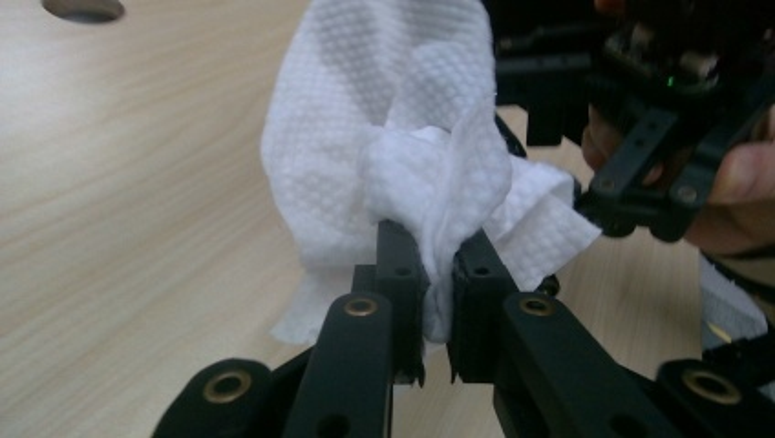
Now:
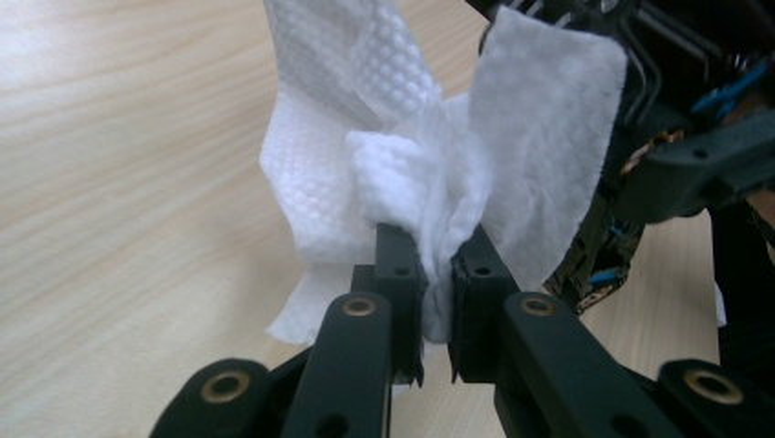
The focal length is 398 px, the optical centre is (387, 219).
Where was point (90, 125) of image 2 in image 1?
[79, 231]
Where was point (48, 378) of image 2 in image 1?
out of view
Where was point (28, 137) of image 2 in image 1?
[26, 251]
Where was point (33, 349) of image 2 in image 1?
out of view
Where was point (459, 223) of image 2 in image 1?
moved
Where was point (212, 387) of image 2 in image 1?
on the gripper
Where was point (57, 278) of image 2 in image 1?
[47, 376]
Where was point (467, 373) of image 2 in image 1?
on the gripper
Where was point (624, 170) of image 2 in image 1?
moved
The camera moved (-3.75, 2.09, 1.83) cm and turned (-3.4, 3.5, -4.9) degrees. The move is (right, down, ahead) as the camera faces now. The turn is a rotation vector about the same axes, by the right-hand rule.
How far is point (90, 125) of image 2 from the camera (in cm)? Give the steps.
In image 1: (79, 231)
Lens distortion: small
With the camera's turn undone = (79, 231) rotated by (3.4, -3.5, 4.9) degrees = (39, 179)
Shift in y = 179 - 125 = 54 px
Pixels from centre = 179 - 219 = -40 px
Depth = (focal length * move down - pixels from centre * move ahead) / shift = (398 * 2.09 - (-40) * 1.83) / 54 = (831.82 - (-73.2)) / 54 = 905.02 / 54 = 16.8 cm
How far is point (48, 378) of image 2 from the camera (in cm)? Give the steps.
In image 1: out of view, so can't triangulate
Estimated depth ~ 11.7 cm
